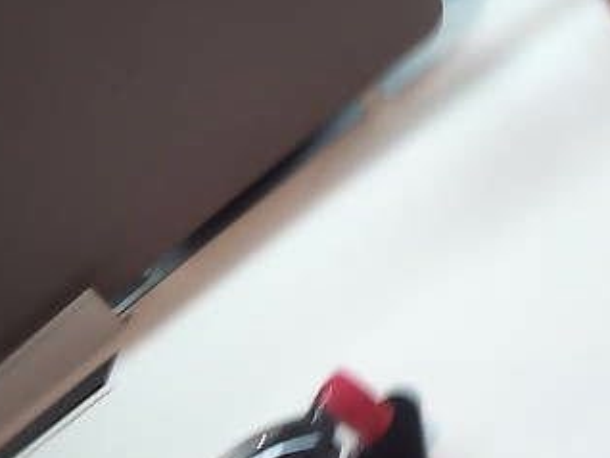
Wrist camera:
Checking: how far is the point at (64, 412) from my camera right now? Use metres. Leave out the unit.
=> 0.785
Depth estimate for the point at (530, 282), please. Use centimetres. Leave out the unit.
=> 43.2
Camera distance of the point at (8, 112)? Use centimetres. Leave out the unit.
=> 76.4
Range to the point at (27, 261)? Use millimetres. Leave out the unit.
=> 841
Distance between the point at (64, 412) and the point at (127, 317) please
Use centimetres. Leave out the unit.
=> 11.9
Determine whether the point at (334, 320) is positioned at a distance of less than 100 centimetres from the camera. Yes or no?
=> Yes.
